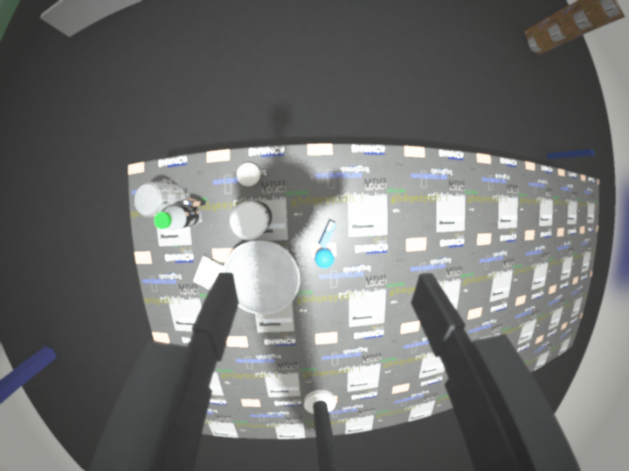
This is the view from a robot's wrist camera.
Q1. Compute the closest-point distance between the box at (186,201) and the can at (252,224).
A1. 91 mm

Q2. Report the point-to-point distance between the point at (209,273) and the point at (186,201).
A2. 170 mm

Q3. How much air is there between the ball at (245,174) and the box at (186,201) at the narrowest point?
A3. 91 mm

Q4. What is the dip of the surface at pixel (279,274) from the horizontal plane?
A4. 2 deg

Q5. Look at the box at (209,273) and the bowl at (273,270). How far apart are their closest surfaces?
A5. 10 mm

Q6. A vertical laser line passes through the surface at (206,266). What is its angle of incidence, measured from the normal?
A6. 0 deg

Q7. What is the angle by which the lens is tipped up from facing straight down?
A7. 9 deg

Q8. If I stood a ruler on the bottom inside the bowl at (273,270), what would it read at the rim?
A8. 45 mm

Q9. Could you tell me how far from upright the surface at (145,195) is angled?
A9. 90 deg

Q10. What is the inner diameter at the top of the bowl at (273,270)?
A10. 155 mm

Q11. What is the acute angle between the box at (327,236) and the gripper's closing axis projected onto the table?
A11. 67 deg

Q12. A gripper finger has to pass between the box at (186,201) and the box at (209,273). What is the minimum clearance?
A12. 111 mm

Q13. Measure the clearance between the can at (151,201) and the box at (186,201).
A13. 27 mm

